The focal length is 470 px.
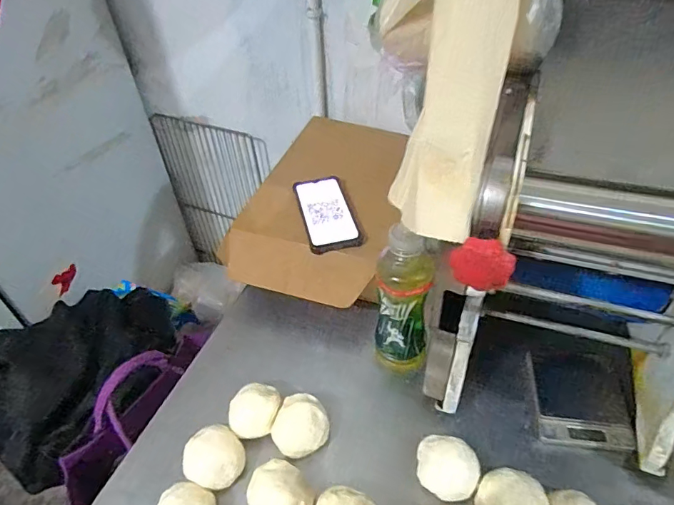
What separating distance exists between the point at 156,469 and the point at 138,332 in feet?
1.427

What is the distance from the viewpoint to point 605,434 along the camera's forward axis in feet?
1.809

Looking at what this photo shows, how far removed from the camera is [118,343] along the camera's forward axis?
90.7 cm

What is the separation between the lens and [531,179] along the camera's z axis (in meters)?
0.433

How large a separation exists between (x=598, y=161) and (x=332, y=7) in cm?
60.7

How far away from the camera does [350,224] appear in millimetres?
722

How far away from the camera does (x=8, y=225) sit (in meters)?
0.945

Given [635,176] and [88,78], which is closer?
[635,176]

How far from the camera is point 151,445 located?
1.918 ft

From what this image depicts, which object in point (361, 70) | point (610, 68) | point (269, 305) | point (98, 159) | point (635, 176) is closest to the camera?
point (635, 176)

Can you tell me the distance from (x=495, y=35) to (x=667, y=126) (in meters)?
0.214

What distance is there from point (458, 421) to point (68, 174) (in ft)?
3.106

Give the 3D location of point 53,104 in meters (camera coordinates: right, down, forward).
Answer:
(-0.572, -0.298, 0.947)

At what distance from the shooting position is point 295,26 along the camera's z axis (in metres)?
0.899

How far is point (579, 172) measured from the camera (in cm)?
43.1

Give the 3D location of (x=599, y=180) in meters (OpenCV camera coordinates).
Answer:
(0.236, -0.065, 0.425)

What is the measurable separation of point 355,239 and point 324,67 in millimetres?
422

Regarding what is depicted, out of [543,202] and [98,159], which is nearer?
[543,202]

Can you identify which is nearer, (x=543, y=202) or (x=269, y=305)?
(x=543, y=202)

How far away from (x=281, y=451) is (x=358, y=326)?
0.683 feet

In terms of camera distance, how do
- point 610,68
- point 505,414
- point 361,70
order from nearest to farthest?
point 610,68, point 505,414, point 361,70

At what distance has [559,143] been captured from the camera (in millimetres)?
445

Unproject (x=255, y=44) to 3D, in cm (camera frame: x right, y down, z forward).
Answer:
(-16.7, -42.7, 96.8)
